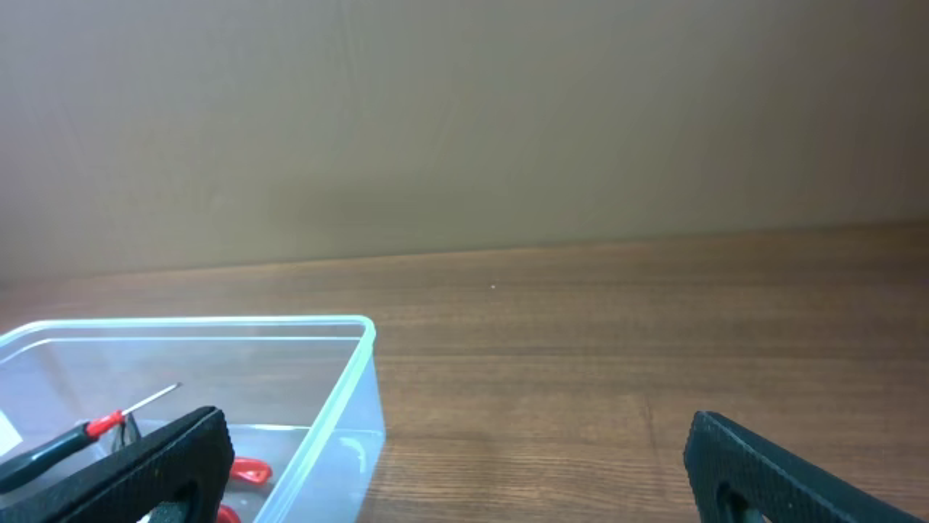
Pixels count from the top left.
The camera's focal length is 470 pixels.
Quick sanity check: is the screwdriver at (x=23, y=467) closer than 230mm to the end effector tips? nope
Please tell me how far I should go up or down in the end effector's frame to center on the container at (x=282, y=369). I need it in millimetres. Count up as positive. -149
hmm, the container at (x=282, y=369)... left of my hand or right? left
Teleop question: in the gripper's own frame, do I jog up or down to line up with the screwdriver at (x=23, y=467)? down
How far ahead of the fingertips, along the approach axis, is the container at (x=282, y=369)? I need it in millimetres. 213
